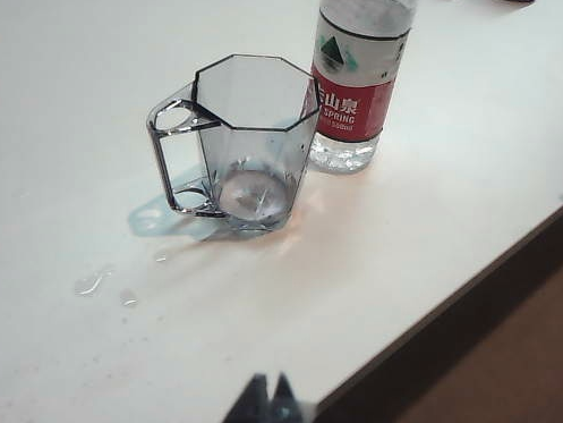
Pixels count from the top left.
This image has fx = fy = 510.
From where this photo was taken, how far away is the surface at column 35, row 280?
about 33.5cm
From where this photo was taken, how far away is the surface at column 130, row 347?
about 31.0cm
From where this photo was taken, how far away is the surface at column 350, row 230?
about 37.9cm
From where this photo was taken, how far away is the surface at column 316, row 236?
about 37.3cm
